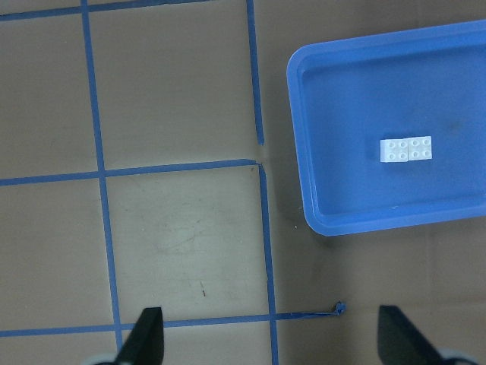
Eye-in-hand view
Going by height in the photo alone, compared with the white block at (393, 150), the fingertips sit lower.
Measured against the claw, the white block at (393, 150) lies right.
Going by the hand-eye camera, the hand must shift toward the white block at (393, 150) up.
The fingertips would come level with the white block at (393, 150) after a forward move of 35.0 cm.
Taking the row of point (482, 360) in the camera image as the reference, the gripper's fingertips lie above it.
